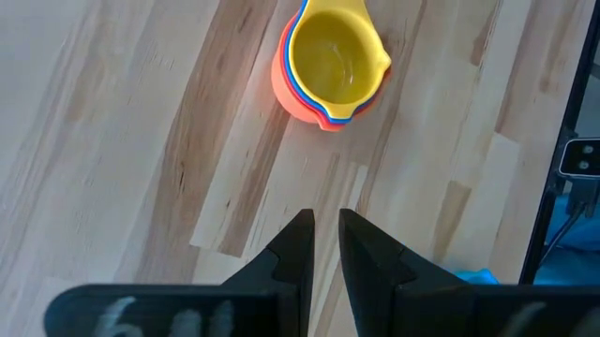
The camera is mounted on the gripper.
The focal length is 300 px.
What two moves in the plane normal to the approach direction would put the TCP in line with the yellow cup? right 21mm and up 55mm
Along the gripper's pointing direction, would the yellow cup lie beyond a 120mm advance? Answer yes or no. yes
